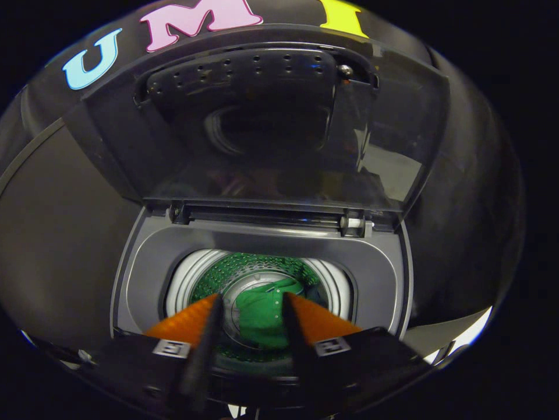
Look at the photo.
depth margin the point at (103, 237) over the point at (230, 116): 49 mm
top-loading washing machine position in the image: (151, 262)
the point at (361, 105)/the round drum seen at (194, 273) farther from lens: the round drum seen at (194, 273)
